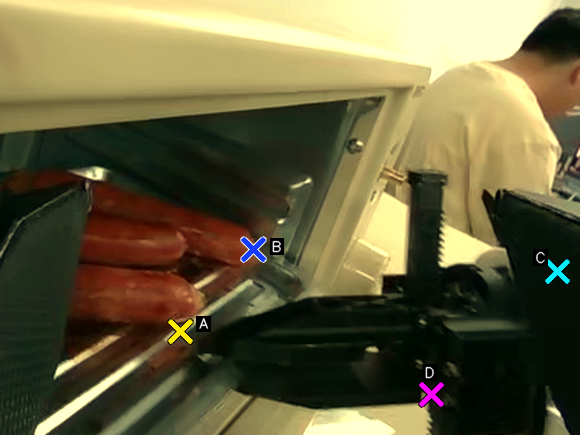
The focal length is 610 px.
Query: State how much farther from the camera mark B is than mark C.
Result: 233 mm
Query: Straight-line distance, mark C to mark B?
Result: 239 mm
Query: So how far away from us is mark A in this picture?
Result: 235 mm
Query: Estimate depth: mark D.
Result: 198 mm
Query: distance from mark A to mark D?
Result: 94 mm
